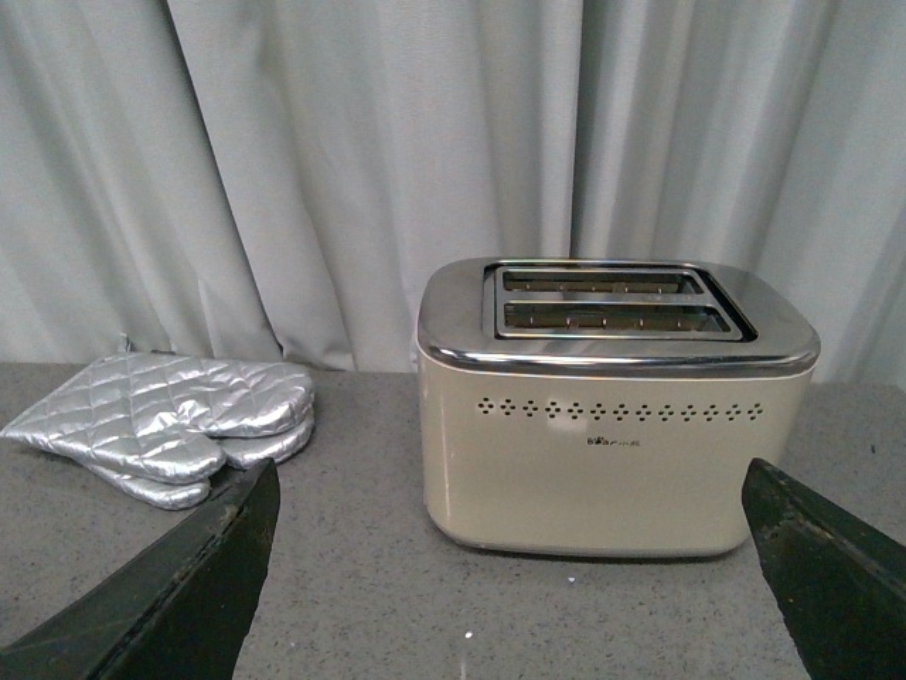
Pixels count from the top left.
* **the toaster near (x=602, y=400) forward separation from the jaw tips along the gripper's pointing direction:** 20 centimetres
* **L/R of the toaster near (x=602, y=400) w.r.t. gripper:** right
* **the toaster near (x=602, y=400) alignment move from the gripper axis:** right by 8 centimetres; down by 12 centimetres
